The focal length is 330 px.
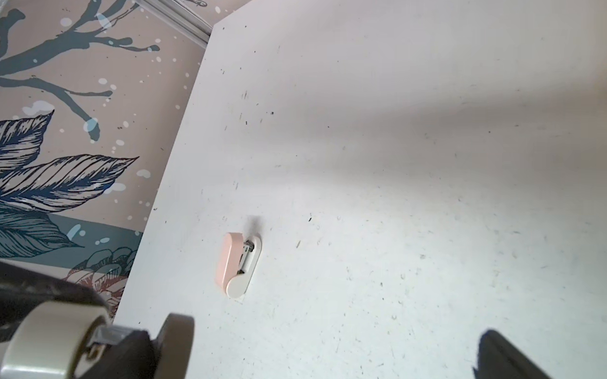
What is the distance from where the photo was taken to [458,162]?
252mm

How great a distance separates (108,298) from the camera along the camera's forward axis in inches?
27.10

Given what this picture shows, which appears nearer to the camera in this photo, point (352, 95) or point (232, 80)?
point (352, 95)

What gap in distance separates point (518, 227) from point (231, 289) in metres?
0.288

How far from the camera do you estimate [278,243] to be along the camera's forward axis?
37.4 centimetres

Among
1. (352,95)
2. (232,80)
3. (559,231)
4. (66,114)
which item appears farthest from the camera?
(66,114)

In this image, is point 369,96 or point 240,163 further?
point 240,163

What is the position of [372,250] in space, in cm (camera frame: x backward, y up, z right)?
(-28.7, -4.8, 6.0)

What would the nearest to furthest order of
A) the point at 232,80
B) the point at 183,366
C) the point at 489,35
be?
the point at 183,366 < the point at 489,35 < the point at 232,80

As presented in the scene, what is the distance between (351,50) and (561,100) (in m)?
0.227

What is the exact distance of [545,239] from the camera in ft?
0.659

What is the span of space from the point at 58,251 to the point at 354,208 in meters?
0.599

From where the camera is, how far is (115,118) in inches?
26.86

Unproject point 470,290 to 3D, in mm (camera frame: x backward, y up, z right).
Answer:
(-224, -63, 114)

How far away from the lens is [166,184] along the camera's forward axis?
65.1 centimetres

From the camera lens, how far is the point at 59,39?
61.2cm

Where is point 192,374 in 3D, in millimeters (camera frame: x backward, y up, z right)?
(-418, -206, -132)

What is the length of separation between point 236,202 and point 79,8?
520 millimetres

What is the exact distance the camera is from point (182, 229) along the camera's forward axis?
54.6cm

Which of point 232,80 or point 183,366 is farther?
point 232,80

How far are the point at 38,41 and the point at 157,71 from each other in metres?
0.208

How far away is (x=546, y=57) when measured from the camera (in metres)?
0.225

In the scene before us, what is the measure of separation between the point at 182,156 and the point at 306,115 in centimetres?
33.0
